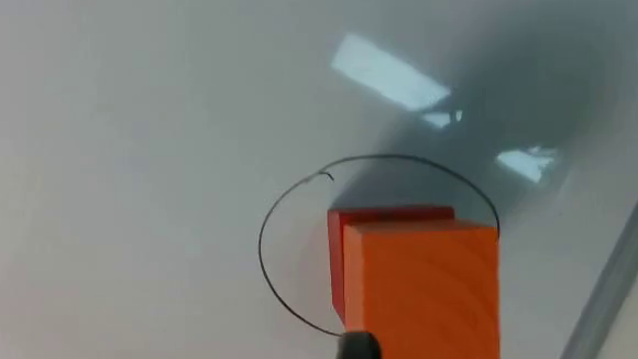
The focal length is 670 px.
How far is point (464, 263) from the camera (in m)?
0.239
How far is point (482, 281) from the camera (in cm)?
24.0
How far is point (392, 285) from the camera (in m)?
0.238
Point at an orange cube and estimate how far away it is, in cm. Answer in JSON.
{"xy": [421, 279], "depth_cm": 23.9}
